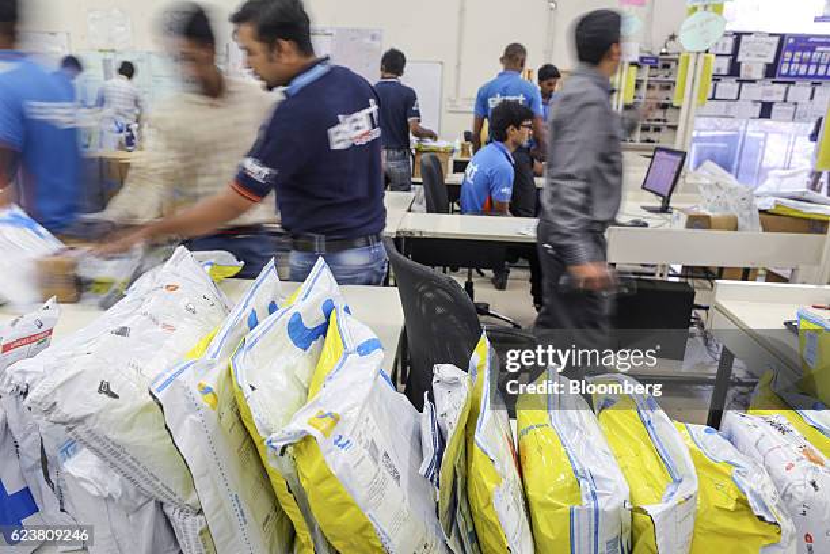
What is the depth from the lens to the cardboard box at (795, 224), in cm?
288.7
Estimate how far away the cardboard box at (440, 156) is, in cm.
516.0
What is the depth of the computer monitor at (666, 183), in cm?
331.2
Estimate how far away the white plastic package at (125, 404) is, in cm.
65.1
